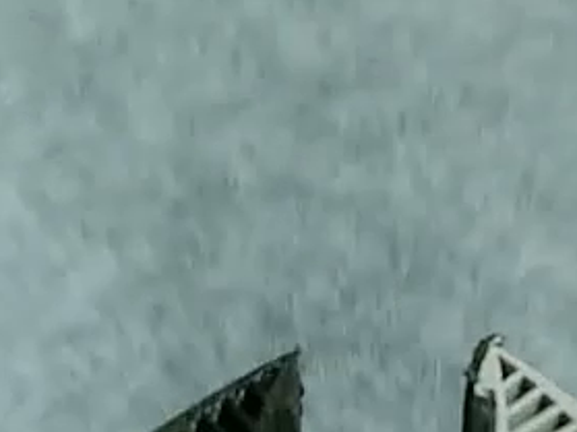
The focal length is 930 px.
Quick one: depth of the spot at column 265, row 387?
121 mm
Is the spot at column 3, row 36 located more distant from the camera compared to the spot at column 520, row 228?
yep
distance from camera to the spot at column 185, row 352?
185 mm
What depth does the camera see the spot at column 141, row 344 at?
187 mm
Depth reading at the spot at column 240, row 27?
230 mm
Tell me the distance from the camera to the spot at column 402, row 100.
213 mm
